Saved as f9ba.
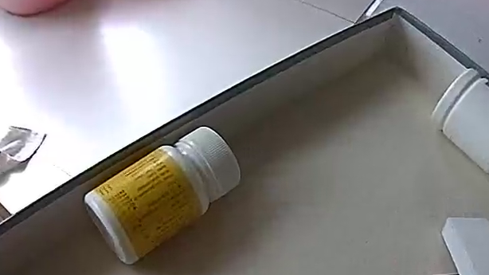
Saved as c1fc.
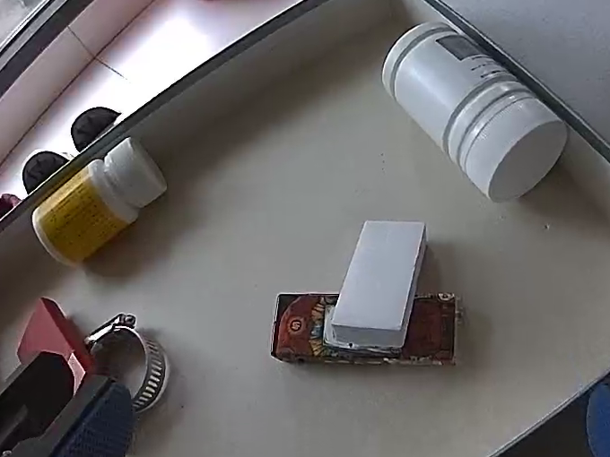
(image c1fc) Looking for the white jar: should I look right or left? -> right
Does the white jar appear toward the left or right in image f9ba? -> left
